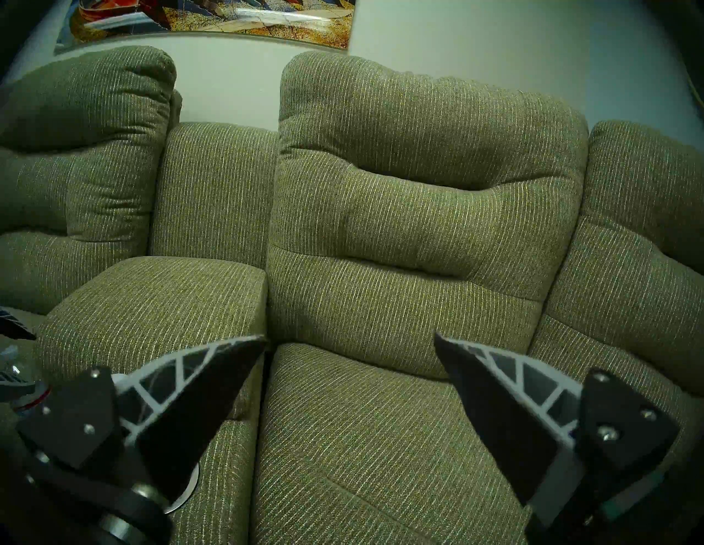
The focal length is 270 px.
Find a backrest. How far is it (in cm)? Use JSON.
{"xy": [424, 213], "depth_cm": 52.8}
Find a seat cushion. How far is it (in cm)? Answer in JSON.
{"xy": [372, 455], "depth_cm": 34.9}
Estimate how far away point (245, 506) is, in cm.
24.0
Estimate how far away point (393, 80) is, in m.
0.519
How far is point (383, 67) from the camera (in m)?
0.549
